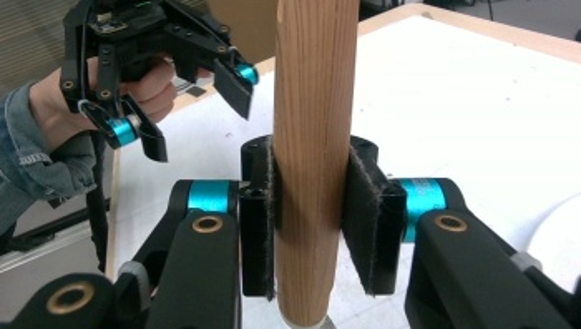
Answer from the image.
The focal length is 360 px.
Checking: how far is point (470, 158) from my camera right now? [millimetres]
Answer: 318 mm
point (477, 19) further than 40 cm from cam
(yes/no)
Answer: yes
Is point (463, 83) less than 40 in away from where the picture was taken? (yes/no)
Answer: yes
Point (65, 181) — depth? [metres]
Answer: 0.314 m
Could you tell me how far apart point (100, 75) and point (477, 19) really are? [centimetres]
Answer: 55.7 cm
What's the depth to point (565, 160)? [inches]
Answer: 11.6 in
